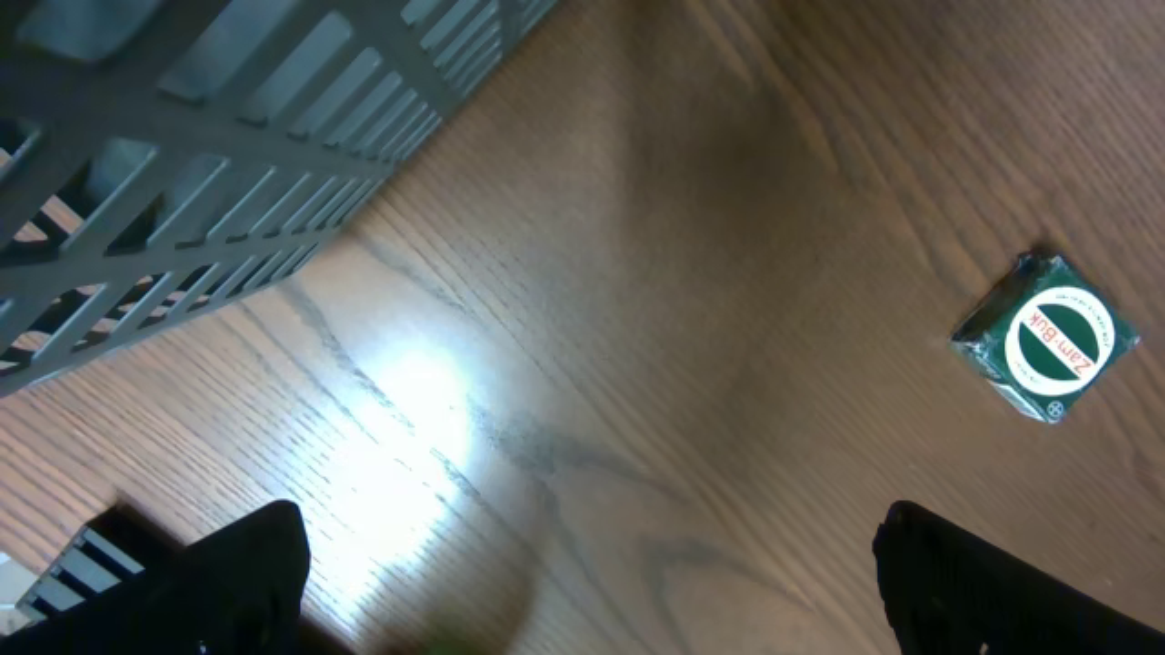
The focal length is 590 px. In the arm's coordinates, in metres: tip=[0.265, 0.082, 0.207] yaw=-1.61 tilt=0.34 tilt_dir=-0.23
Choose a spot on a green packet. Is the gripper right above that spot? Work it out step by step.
Green packet: at (1042, 337)
Spot straight below the gripper: (557, 344)
Error right in the picture ≈ 0.249 m
Error up in the picture ≈ 0.007 m
Picture right, in the arm's axes = (cos(yaw), sin(yaw)) = (cos(-1.61), sin(-1.61)) = (-0.039, -0.999)
Picture up, in the arm's axes = (-sin(yaw), cos(yaw)) = (0.999, -0.039)
Move = error right · picture right + error up · picture up = 0.249 · (-0.039, -0.999) + 0.007 · (0.999, -0.039) = (-0.003, -0.249) m
Target = tip + move = (0.265, 0.082) + (-0.003, -0.249) = (0.262, -0.167) m
Distance to move = √((-0.003)² + (-0.249)²) = 0.249 m
Lined up (within 0.02 m)? 0.249 ≥ 0.02, so no
